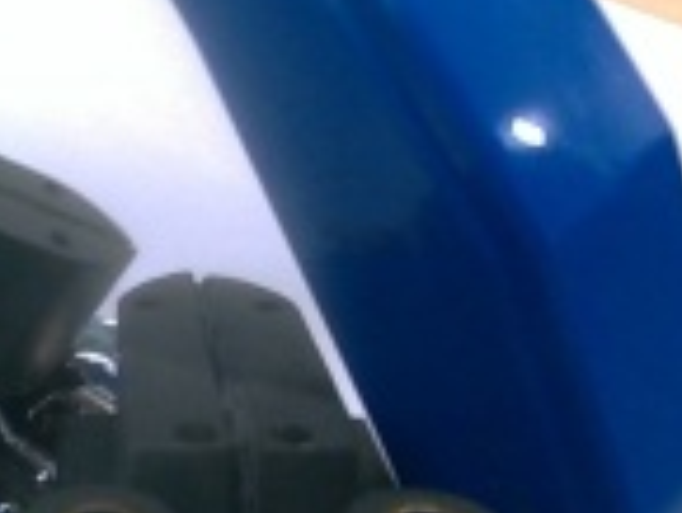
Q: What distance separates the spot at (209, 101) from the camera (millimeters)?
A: 236 millimeters
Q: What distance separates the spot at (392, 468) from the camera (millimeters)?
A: 82 millimeters
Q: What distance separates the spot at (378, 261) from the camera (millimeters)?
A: 75 millimeters
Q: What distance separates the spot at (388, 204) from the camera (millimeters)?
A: 73 millimeters
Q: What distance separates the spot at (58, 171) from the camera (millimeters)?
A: 205 millimeters
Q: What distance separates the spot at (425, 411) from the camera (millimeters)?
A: 77 millimeters
